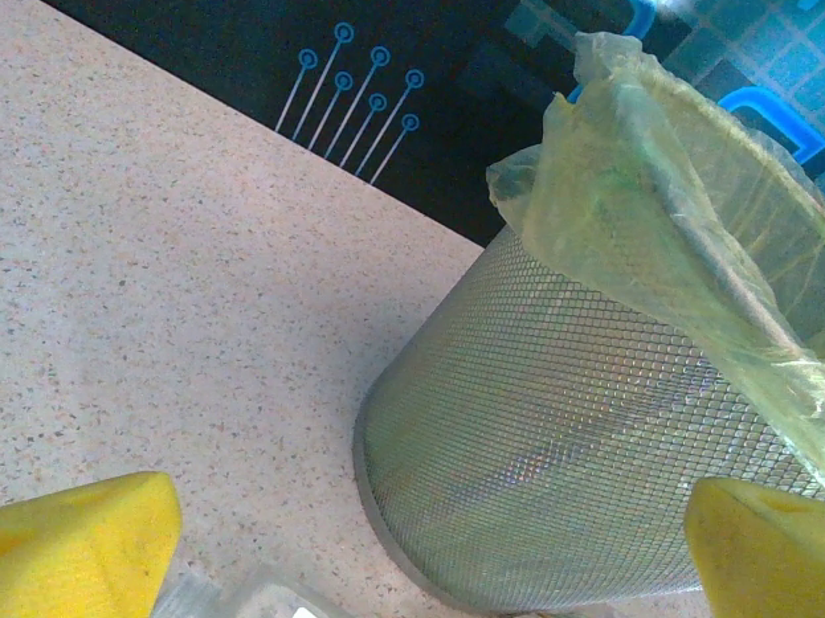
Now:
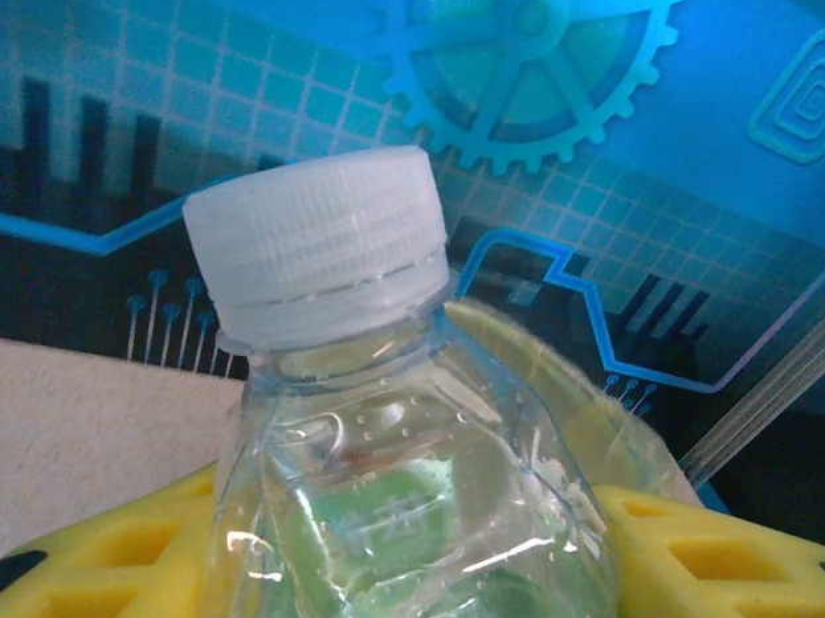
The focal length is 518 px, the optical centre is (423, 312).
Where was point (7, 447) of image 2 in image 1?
[152, 174]
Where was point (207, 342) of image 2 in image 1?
[368, 133]
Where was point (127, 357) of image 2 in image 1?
[275, 126]
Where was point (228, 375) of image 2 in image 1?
[373, 181]
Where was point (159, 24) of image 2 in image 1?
out of view
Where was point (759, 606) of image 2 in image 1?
on the gripper
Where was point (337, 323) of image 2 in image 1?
out of view
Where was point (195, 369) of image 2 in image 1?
[341, 165]
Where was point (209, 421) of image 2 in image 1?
[352, 222]
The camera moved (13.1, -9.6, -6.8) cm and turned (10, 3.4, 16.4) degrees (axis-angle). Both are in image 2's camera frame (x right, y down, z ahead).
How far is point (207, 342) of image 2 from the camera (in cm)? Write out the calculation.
Same point in image 1: (368, 133)
Lens distortion: small
Corrected for the turn = (368, 133) rotated by (-10, -3.4, -16.4) degrees = (305, 253)
Parallax in x = 305 − 207 = 98 px
Pixels from centre = 305 − 423 = -118 px
Depth = (focal length × move right − pixels from centre × move ahead) / parallax = (518 × 13.1 − (-118) × (-6.8)) / 98 = (6785.8 − 802.4) / 98 = 5983.4 / 98 = 61.1 cm
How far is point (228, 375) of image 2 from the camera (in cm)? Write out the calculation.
Same point in image 1: (373, 181)
Lens distortion: small
Corrected for the turn = (373, 181) rotated by (-10, -3.4, -16.4) degrees = (322, 295)
Parallax in x = 322 − 228 = 94 px
Pixels from centre = 322 − 423 = -101 px
Depth = (focal length × move right − pixels from centre × move ahead) / parallax = (518 × 13.1 − (-101) × (-6.8)) / 94 = (6785.8 − 686.8) / 94 = 6099 / 94 = 64.9 cm
